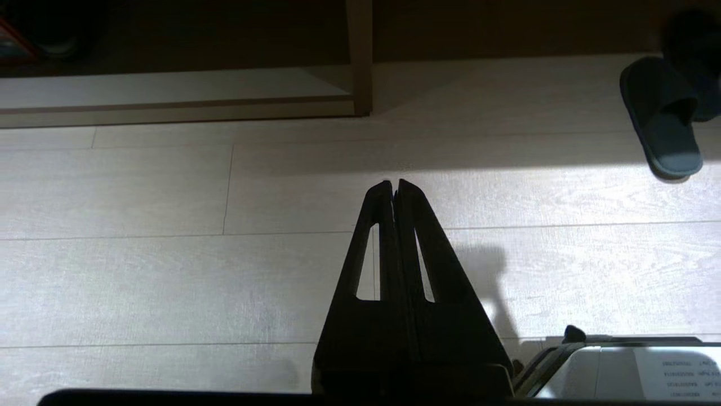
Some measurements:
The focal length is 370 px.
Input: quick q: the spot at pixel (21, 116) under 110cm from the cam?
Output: yes
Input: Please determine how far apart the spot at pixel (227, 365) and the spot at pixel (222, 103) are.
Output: Roughly 49.2cm in a straight line.
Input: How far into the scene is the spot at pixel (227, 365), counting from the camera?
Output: 63.5cm from the camera.
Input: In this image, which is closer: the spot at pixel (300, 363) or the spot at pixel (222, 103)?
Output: The spot at pixel (300, 363) is in front.
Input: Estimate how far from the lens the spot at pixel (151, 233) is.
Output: Roughly 71.9cm.
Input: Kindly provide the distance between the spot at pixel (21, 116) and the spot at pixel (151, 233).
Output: Around 38.4cm, point to point.
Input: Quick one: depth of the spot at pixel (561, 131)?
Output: It's 75.0cm away.
